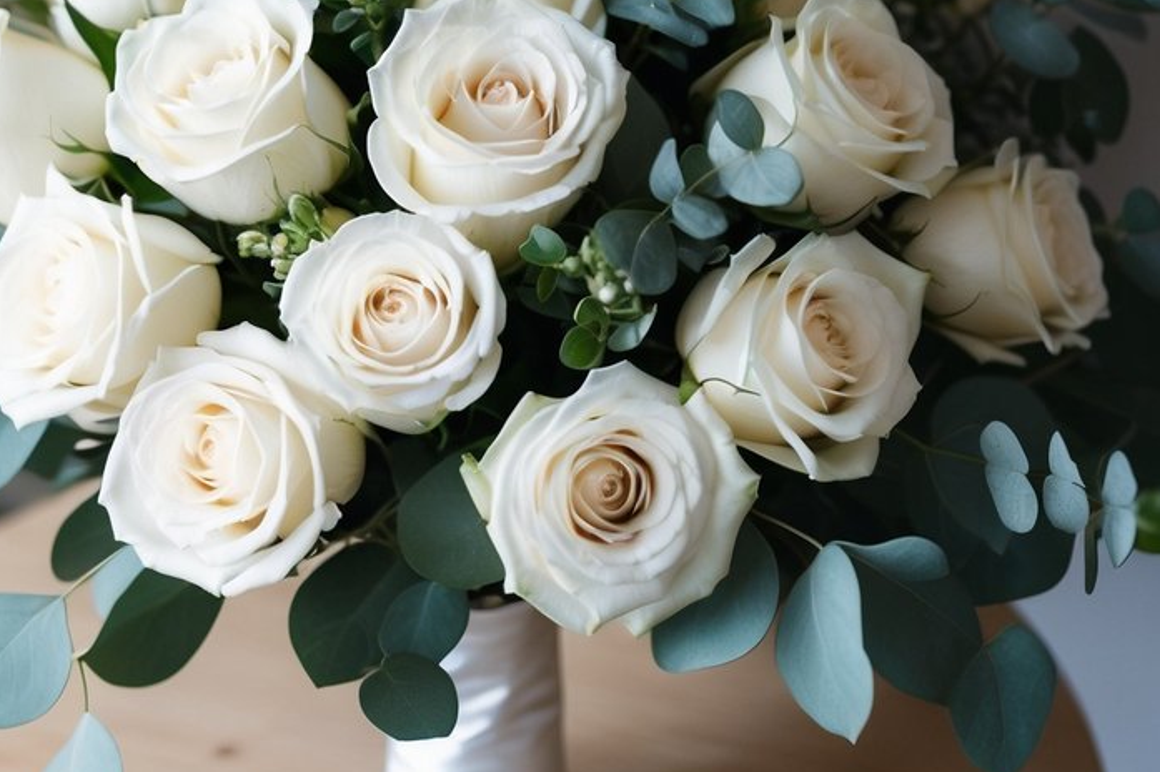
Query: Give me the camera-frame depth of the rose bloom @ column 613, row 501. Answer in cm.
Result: It's 68.5 cm away.
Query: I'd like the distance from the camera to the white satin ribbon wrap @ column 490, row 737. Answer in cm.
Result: I'd say 81.3 cm.
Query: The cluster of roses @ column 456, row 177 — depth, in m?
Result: Roughly 0.682 m.
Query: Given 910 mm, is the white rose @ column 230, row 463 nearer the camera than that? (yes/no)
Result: yes
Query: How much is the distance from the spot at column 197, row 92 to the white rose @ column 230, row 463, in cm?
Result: Roughly 10.4 cm.
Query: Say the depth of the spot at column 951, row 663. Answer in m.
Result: It's 0.723 m away.
